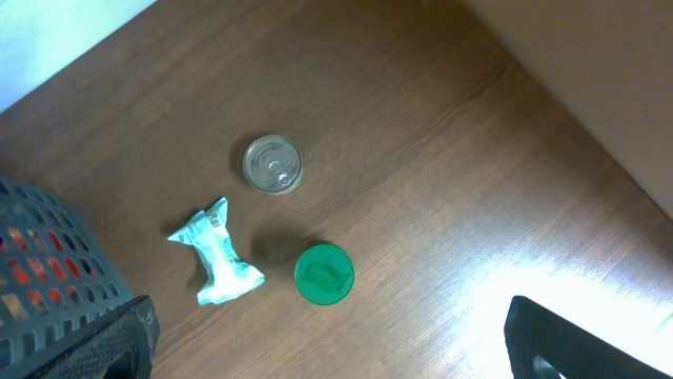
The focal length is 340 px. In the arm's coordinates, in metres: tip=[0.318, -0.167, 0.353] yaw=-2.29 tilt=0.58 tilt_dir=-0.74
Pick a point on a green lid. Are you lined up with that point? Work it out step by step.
Green lid: pixel (323, 270)
Spot straight below the gripper: (330, 260)
Offset right in the picture ≈ -0.008 m
Offset up in the picture ≈ -0.010 m
Picture right, in the arm's axes = (cos(yaw), sin(yaw)) = (cos(-2.29), sin(-2.29)) = (-0.659, -0.752)
Picture up, in the arm's axes = (-sin(yaw), cos(yaw)) = (0.752, -0.659)
Move = offset right × picture right + offset up × picture up = -0.008 × (-0.659, -0.752) + (-0.010) × (0.752, -0.659) = (-0.002, 0.013) m
New position = tip + move = (0.318, -0.167) + (-0.002, 0.013) = (0.316, -0.154) m
Distance to move = √((-0.002)² + 0.013²) = 0.013 m
Lined up (within 0.02 m)? 0.013 < 0.02, so yes
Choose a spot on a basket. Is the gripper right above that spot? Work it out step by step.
Basket: pixel (64, 285)
Spot straight below the gripper: (330, 260)
Offset right in the picture ≈ -0.261 m
Offset up in the picture ≈ -0.027 m
Picture right, in the arm's axes = (cos(yaw), sin(yaw)) = (cos(-2.29), sin(-2.29)) = (-0.659, -0.752)
Picture up, in the arm's axes = (-sin(yaw), cos(yaw)) = (0.752, -0.659)
Move = offset right × picture right + offset up × picture up = -0.261 × (-0.659, -0.752) + (-0.027) × (0.752, -0.659) = (0.152, 0.214) m
New position = tip + move = (0.318, -0.167) + (0.152, 0.214) = (0.470, 0.047) m
Distance to move = √(0.152² + 0.214²) = 0.262 m
Lined up (within 0.02 m)? 0.262 ≥ 0.02, so no
